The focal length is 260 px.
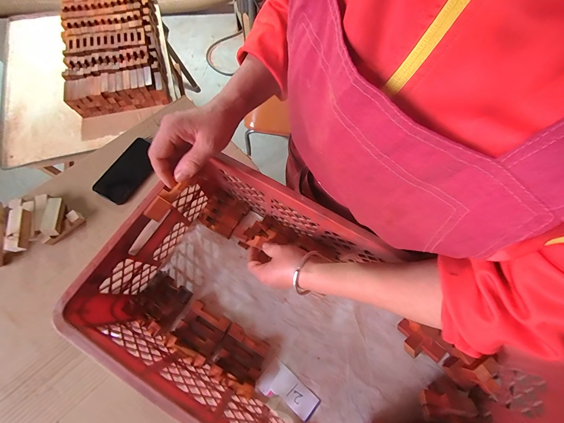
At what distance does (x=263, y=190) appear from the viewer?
0.434 meters

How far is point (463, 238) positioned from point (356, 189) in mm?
92

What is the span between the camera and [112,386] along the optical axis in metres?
0.460

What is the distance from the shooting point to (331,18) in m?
0.200

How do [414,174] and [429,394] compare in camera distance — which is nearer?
[414,174]

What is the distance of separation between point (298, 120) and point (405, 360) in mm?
478

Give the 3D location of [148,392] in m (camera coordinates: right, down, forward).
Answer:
(-0.160, 0.218, 0.308)

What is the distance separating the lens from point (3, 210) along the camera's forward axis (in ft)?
1.762

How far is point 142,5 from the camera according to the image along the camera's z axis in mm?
994

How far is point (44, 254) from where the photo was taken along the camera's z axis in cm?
53.1

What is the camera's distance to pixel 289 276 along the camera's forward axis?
370mm

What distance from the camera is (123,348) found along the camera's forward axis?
35.4cm

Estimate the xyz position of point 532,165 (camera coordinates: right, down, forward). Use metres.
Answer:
(0.142, -0.026, 0.145)

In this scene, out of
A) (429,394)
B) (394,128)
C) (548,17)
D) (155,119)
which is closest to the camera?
(548,17)

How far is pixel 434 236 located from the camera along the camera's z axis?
0.215m

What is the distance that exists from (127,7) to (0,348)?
1144mm

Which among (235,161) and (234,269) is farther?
(234,269)

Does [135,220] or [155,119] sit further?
[155,119]

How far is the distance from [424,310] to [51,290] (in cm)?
67.3

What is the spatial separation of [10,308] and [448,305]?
75.2 cm

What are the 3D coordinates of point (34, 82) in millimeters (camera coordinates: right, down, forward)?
(-933, -486, 965)

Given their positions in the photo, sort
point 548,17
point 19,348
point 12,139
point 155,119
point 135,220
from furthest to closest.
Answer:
point 12,139 > point 155,119 > point 19,348 > point 135,220 > point 548,17

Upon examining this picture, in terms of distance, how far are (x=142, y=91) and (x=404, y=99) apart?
916mm
